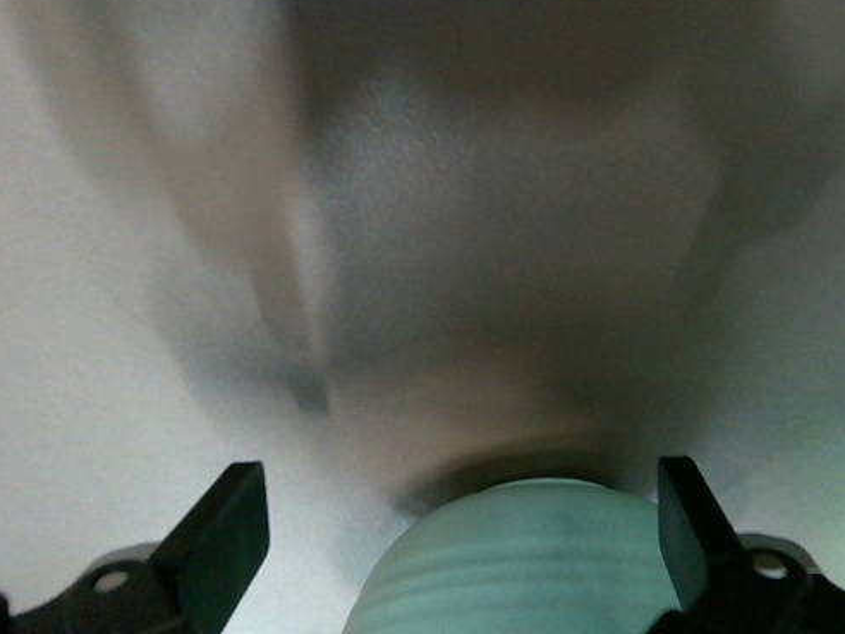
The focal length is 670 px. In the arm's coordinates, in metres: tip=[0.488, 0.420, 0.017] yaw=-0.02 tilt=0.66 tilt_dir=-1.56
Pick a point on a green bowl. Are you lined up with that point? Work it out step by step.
Green bowl: pixel (505, 567)
Where the gripper would land if lowered straight down: (465, 407)
Error right in the picture ≈ 0.009 m
Error up in the picture ≈ -0.014 m
Picture right, in the arm's axes = (cos(yaw), sin(yaw)) = (cos(-0.02), sin(-0.02)) = (1.000, -0.020)
Picture up, in the arm's axes = (-sin(yaw), cos(yaw)) = (0.020, 1.000)
Move = error right · picture right + error up · picture up = 0.009 · (1.000, -0.020) + (-0.014) · (0.020, 1.000) = (0.009, -0.014) m
New position = tip + move = (0.488, 0.420) + (0.009, -0.014) = (0.497, 0.406) m
Length of the move = √(0.009² + (-0.014)²) = 0.017 m
Lined up (within 0.02 m)? 0.017 < 0.02, so yes
